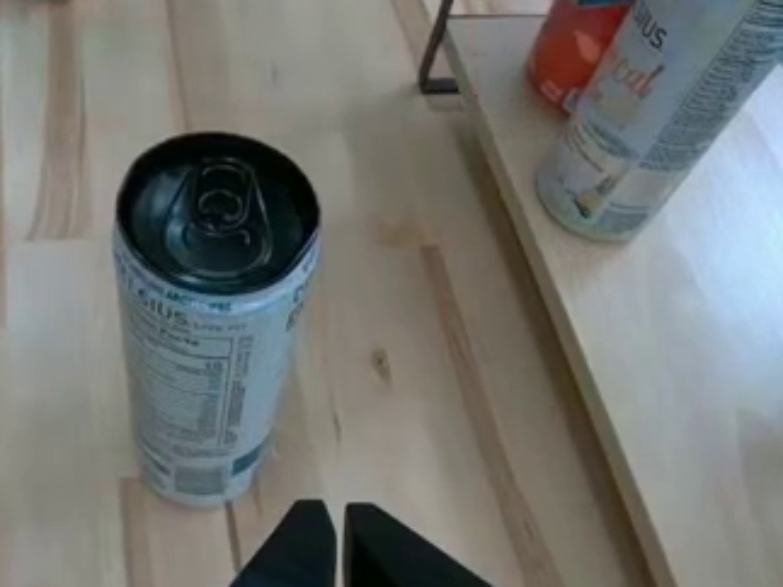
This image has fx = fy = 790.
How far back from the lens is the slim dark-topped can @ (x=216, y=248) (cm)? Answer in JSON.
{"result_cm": 20.5}
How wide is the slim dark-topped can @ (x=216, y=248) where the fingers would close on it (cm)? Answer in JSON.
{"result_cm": 5.0}
